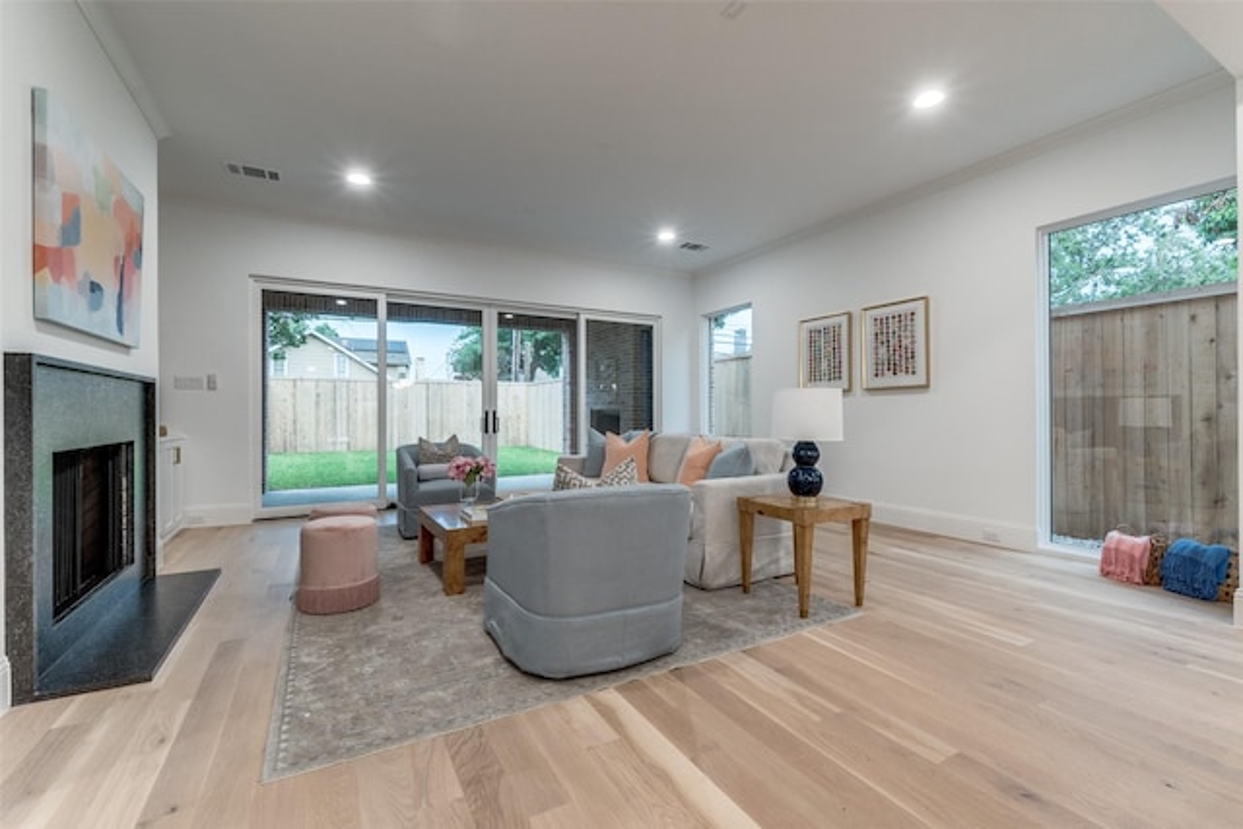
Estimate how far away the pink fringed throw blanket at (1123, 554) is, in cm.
314.7
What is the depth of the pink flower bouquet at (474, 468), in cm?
338.9
